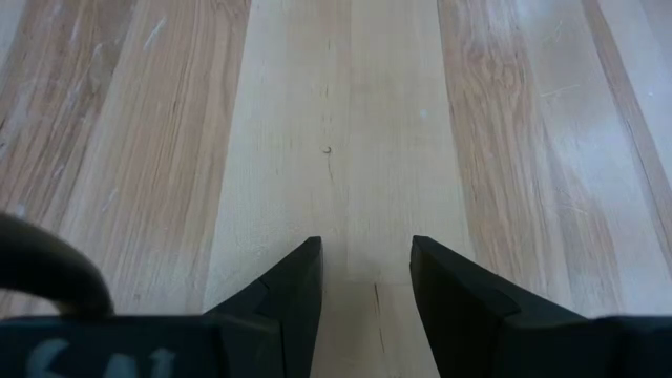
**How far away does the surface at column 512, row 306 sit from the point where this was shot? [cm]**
6.2 cm

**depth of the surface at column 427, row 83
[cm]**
15.5 cm

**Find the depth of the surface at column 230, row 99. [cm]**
13.5 cm

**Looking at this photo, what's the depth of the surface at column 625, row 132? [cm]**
16.3 cm

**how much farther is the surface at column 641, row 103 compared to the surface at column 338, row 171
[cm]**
3.9 cm

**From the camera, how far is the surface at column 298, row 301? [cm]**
6.9 cm

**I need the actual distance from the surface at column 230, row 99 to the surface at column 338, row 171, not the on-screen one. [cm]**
5.2 cm

